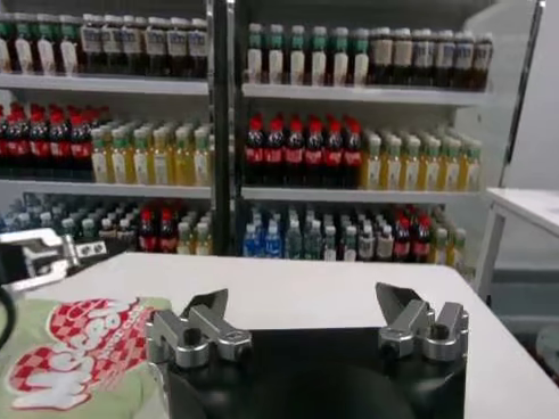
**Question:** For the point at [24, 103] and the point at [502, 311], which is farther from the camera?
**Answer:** point at [502, 311]

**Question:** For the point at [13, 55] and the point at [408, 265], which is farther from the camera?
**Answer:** point at [13, 55]

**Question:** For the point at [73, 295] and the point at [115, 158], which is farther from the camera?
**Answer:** point at [115, 158]

